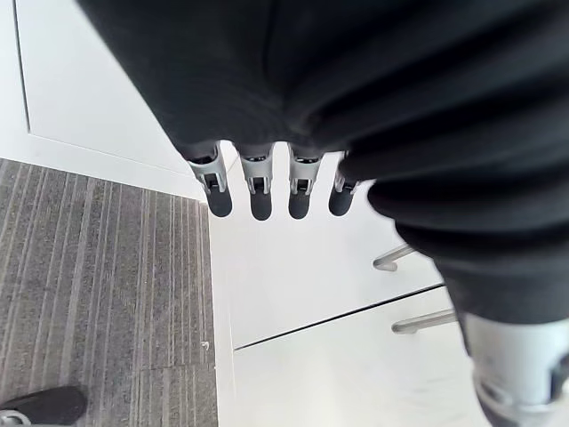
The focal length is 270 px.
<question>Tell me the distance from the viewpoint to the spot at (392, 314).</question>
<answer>25.8 cm</answer>
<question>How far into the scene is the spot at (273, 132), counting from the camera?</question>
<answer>8.3 cm</answer>
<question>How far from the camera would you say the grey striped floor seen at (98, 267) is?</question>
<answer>53.8 cm</answer>
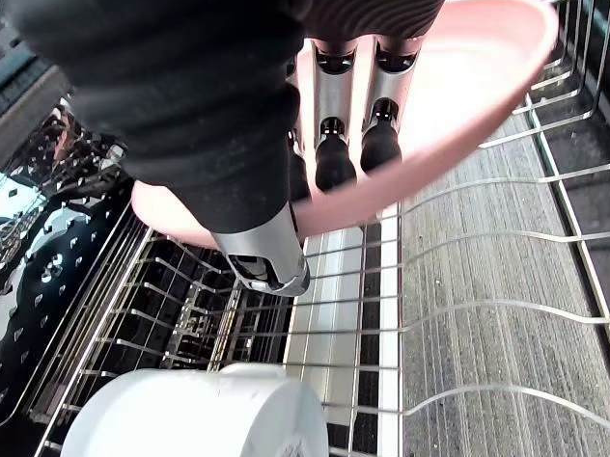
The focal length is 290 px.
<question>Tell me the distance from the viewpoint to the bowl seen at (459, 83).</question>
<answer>16.1 cm</answer>
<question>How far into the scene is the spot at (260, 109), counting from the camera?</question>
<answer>5.2 cm</answer>
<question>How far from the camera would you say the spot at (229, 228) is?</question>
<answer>7.2 cm</answer>
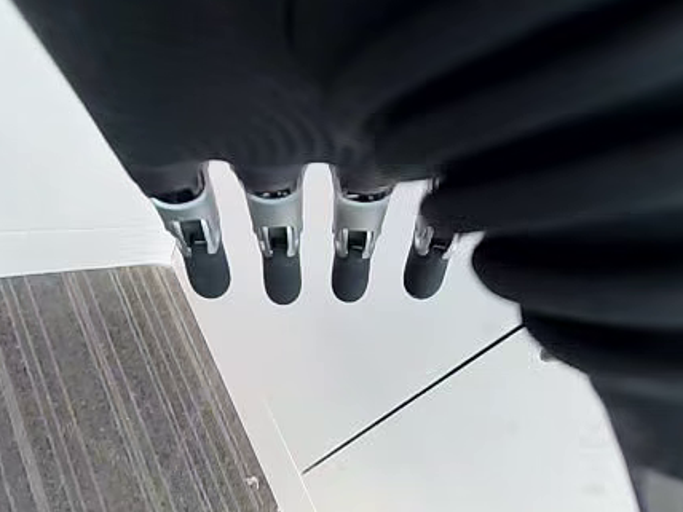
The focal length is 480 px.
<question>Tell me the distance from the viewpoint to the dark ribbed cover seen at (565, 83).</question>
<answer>5.7 cm</answer>
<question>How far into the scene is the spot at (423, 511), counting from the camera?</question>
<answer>42.0 cm</answer>
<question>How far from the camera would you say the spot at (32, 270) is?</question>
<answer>65.4 cm</answer>
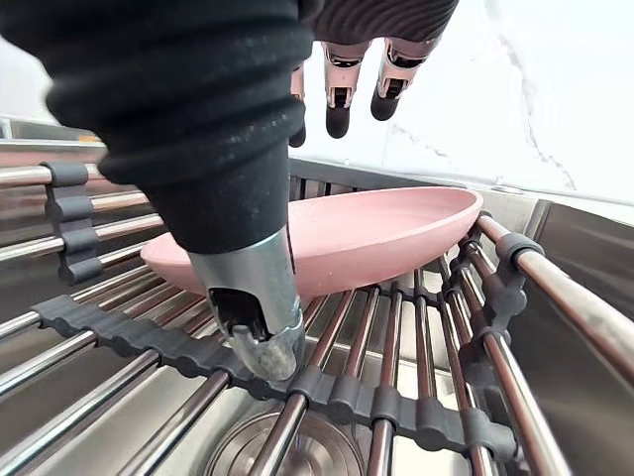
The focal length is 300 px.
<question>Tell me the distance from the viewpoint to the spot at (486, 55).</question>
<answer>36.3 cm</answer>
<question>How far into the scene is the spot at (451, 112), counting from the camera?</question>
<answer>38.3 cm</answer>
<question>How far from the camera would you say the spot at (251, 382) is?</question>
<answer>11.4 cm</answer>
